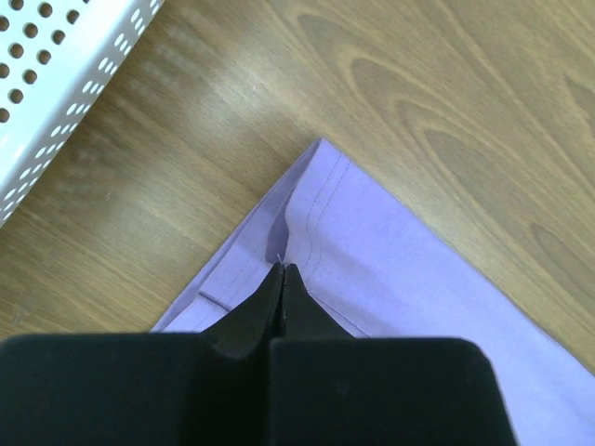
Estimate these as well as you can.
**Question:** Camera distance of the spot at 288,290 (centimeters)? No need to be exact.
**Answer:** 11 cm

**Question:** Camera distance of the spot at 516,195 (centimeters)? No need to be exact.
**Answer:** 22 cm

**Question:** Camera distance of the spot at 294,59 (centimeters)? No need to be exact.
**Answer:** 19 cm

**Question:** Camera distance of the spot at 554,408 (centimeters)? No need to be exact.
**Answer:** 26 cm

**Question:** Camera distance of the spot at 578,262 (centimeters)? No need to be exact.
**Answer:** 24 cm

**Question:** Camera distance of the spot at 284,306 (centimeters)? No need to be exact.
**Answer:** 10 cm

